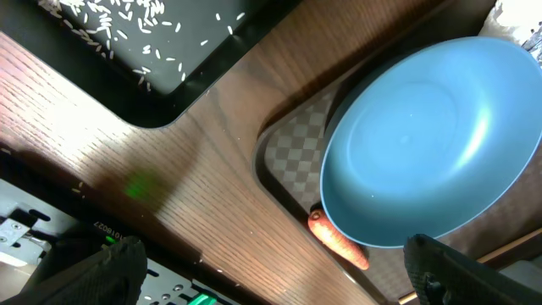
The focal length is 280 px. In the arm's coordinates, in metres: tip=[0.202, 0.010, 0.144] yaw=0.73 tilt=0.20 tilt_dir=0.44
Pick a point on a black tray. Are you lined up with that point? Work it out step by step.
Black tray: pixel (149, 109)
Going straight down, the gripper lands at: (236, 104)
Gap right in the image: about -0.064 m
Gap up in the image: about 0.005 m
Image right, in the arm's axes = (cos(yaw), sin(yaw)) = (cos(0.73), sin(0.73)) = (0.745, 0.667)
Image up, in the arm's axes = (-sin(yaw), cos(yaw)) = (-0.667, 0.745)
Move = gap right * image right + gap up * image up = -0.064 * (0.745, 0.667) + 0.005 * (-0.667, 0.745) = (-0.051, -0.039) m
Goal = tip + move = (0.202, 0.010) + (-0.051, -0.039) = (0.151, -0.029) m
Length of the move = sqrt((-0.051)^2 + (-0.039)^2) = 0.064 m
Lined up (within 0.02 m)? 0.064 >= 0.02, so no
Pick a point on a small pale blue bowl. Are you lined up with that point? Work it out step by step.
Small pale blue bowl: pixel (435, 138)
Going straight down, the gripper lands at: (236, 104)
Gap right in the image: about 0.194 m
Gap up in the image: about -0.043 m
Image right, in the arm's axes = (cos(yaw), sin(yaw)) = (cos(0.73), sin(0.73)) = (0.745, 0.667)
Image up, in the arm's axes = (-sin(yaw), cos(yaw)) = (-0.667, 0.745)
Move = gap right * image right + gap up * image up = 0.194 * (0.745, 0.667) + (-0.043) * (-0.667, 0.745) = (0.173, 0.097) m
Goal = tip + move = (0.202, 0.010) + (0.173, 0.097) = (0.375, 0.107) m
Length of the move = sqrt(0.173^2 + 0.097^2) = 0.198 m
Lined up (within 0.02 m)? 0.198 >= 0.02, so no
